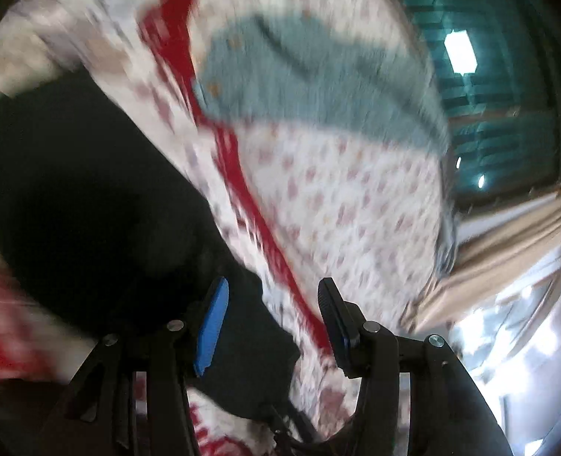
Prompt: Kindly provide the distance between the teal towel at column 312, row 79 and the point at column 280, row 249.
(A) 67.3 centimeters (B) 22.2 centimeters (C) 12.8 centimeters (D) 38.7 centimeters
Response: (D) 38.7 centimeters

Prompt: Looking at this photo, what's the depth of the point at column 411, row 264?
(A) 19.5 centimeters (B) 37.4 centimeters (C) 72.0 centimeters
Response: (C) 72.0 centimeters

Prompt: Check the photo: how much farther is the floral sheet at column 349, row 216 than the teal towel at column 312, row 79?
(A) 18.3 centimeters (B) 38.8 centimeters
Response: (A) 18.3 centimeters

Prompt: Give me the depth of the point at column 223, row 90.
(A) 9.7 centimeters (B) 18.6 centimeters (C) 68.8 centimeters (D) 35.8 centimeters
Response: (D) 35.8 centimeters

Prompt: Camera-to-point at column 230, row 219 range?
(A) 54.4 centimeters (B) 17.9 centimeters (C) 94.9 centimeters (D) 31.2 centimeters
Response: (D) 31.2 centimeters

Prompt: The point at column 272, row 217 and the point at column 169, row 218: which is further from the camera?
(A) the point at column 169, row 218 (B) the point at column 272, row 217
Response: (B) the point at column 272, row 217

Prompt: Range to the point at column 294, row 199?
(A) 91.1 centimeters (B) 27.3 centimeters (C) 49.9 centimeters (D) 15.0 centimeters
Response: (C) 49.9 centimeters

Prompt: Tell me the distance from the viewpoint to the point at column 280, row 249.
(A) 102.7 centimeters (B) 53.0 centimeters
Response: (B) 53.0 centimeters

